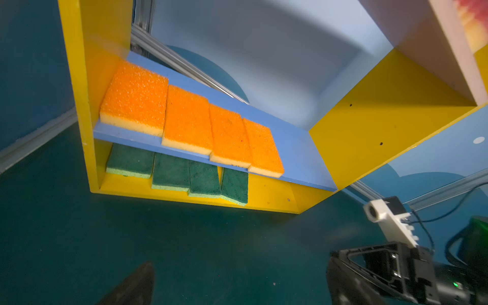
[request] Say how far the tool tip is from the orange sponge @ x=133, y=108. In cm, please. Number only.
[reply] 22.5
[request] Say how far the tool tip is from the green sponge @ x=171, y=167. In cm, please. Number only.
[reply] 29.6
